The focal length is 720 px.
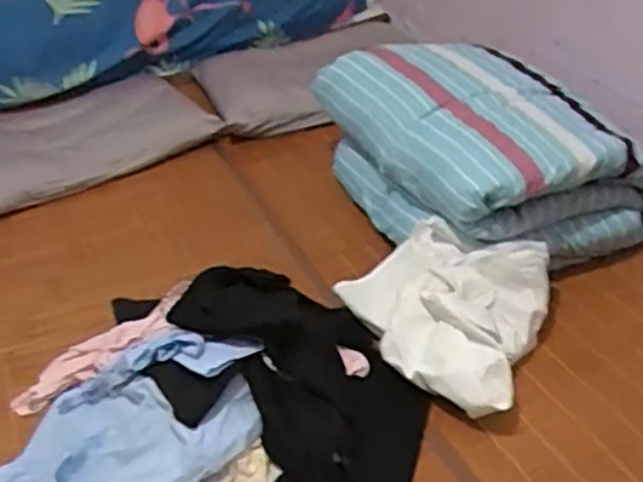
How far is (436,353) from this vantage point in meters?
1.220

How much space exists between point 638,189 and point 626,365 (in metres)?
0.389

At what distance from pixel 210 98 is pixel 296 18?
415 millimetres

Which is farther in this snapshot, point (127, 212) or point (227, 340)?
point (127, 212)

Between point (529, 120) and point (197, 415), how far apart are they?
0.860 meters

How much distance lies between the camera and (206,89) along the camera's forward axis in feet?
7.851

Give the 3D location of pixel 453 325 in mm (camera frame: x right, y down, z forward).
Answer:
(217, 139, 1174)

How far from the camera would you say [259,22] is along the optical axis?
7.636ft

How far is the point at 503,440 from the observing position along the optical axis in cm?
111.5

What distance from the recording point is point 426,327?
1.246 m

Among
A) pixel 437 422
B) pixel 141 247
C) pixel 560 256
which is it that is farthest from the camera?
pixel 141 247

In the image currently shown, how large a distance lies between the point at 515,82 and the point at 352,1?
114.7 centimetres

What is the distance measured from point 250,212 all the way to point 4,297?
57.9 centimetres

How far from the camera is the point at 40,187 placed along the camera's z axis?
70.03 inches

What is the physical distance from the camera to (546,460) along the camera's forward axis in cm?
107.7

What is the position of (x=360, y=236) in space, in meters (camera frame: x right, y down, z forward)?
(0.111, -0.012, 2.054)

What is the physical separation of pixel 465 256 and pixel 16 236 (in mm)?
1088

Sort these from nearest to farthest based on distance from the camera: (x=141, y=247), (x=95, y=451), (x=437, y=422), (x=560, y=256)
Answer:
(x=95, y=451) < (x=437, y=422) < (x=560, y=256) < (x=141, y=247)

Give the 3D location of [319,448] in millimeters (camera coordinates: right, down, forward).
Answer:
(-3, 303, 1045)

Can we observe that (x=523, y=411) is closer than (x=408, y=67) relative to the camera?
Yes

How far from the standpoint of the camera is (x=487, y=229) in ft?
4.180

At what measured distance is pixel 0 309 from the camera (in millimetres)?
1587
